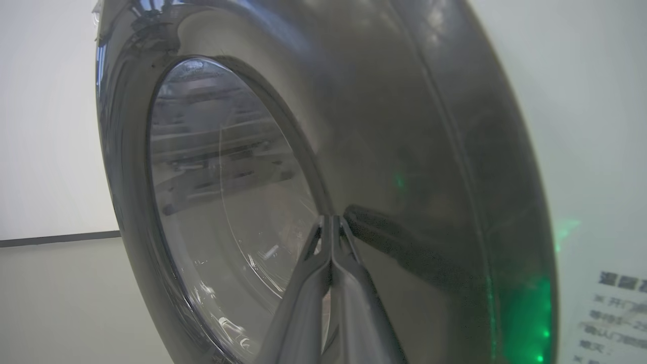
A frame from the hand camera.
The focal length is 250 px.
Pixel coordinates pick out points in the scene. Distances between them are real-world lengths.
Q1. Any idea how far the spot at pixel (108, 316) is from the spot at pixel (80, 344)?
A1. Straight line: 0.104 m.

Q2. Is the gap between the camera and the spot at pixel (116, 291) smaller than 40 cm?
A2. no

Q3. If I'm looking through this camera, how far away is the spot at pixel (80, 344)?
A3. 0.634 m or so.

